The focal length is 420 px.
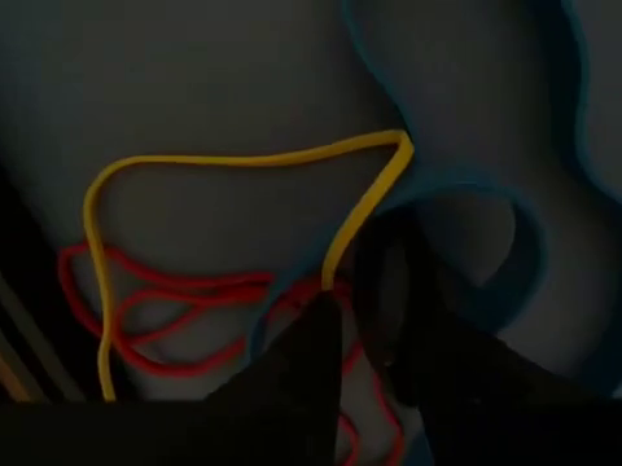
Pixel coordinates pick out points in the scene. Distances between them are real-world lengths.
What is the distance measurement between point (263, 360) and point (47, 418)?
0.115ft

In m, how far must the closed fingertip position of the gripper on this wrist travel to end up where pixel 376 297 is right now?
0.006

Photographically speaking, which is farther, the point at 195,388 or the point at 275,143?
the point at 195,388

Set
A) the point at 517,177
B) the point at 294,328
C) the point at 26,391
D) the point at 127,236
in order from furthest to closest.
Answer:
the point at 26,391
the point at 127,236
the point at 517,177
the point at 294,328

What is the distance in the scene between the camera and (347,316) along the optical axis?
123mm

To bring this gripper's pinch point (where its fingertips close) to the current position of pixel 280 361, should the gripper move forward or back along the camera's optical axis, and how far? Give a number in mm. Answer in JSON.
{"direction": "back", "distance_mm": 42}

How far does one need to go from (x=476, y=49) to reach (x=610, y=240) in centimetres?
6.5

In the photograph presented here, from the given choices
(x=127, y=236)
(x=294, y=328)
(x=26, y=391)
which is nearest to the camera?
(x=294, y=328)

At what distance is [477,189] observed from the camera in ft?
0.33

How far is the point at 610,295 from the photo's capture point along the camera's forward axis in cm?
11.8

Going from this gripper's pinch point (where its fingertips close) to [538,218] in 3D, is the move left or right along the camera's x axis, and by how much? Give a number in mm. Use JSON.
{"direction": "right", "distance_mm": 43}

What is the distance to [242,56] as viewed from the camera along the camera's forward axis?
0.11 metres

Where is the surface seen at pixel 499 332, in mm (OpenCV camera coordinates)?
(54, 28, 115)

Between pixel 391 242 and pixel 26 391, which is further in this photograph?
pixel 26 391

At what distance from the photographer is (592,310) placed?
4.77 inches

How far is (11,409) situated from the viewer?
36 mm

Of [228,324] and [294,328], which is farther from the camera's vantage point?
[228,324]

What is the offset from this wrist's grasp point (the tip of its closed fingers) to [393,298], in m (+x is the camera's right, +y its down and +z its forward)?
(0.006, -0.002, 0.006)

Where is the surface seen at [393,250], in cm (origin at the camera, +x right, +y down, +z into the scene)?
(2.2, 0.5, 11.1)

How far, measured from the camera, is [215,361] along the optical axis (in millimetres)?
141

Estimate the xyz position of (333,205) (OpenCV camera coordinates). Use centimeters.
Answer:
(0.6, -0.8, 11.7)

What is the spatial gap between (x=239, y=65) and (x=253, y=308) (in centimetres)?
7.0

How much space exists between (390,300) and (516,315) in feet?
0.12

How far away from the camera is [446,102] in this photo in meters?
0.10

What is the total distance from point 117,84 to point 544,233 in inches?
4.74

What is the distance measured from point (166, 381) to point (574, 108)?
0.489 feet

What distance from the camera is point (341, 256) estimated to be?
11.1 centimetres
